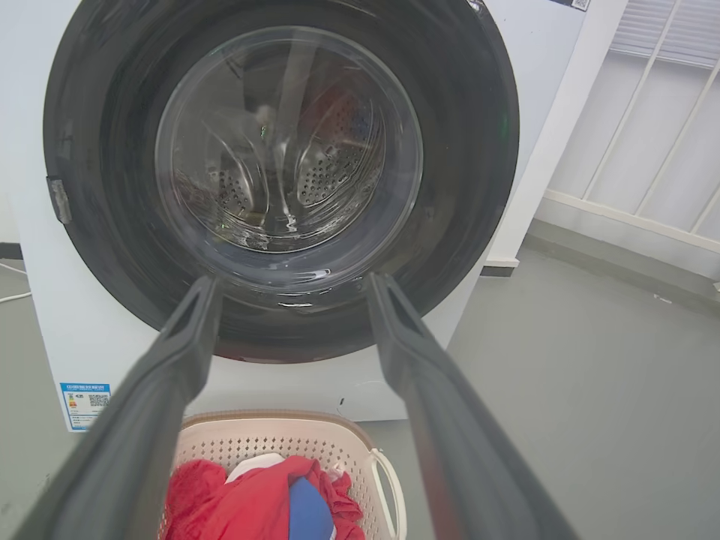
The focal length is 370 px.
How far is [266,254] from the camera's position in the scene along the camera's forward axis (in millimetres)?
502

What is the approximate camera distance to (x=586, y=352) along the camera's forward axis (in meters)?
1.124

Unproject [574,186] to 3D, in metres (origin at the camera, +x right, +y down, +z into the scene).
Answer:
(0.980, -0.388, 1.807)

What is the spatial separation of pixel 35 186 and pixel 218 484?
450mm

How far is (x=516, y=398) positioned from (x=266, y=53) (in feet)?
2.875

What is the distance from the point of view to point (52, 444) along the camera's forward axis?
537mm

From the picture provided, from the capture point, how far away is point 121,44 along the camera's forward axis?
284 millimetres

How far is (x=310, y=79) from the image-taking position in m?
0.378

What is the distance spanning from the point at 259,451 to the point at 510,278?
3.831 feet

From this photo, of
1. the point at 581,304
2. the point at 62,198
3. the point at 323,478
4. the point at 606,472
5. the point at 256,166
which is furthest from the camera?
the point at 581,304

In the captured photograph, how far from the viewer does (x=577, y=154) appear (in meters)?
1.750

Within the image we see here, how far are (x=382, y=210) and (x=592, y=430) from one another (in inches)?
29.27

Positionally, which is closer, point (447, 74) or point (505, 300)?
point (447, 74)

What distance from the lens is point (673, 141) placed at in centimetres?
155.2

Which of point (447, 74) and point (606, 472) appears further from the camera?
point (606, 472)

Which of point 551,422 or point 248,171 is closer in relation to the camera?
point 248,171

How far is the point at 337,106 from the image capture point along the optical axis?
40.7cm

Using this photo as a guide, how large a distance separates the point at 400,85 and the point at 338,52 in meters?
0.070

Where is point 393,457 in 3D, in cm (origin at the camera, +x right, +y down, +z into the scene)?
(5.8, 34.0, 68.9)

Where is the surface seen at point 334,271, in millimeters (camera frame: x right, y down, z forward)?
(-35, 2, 503)

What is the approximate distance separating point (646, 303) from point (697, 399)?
534mm

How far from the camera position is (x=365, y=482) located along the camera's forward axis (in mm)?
517

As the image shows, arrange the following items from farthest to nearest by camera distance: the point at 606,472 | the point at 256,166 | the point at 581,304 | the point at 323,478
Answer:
1. the point at 581,304
2. the point at 606,472
3. the point at 323,478
4. the point at 256,166
